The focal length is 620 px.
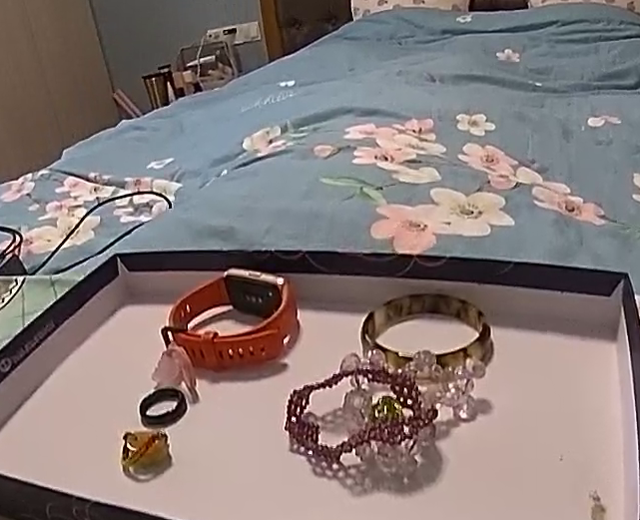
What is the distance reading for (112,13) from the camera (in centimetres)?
274.1

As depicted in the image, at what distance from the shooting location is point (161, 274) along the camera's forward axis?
37.1 centimetres

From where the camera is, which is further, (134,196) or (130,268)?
(134,196)

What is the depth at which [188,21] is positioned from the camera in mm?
2618

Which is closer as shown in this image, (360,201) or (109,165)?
(360,201)

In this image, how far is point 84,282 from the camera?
35.1 centimetres

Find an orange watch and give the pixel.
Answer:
(242, 325)

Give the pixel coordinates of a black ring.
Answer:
(163, 404)

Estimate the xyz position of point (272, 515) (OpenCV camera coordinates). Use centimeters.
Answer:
(-1.7, 9.0, 20.4)

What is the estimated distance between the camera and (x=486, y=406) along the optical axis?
243mm

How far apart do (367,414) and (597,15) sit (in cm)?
184.0

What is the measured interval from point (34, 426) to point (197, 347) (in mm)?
92

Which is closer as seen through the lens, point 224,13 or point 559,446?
point 559,446

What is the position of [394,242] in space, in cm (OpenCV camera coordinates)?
(6.5, -1.7, 53.9)

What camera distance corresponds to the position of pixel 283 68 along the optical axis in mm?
1705

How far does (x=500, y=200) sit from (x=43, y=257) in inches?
23.28

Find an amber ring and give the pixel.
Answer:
(145, 453)

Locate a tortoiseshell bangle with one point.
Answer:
[426, 331]

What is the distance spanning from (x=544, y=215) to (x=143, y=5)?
259.8 cm

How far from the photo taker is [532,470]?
20.7 centimetres

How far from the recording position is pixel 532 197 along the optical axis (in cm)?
64.2
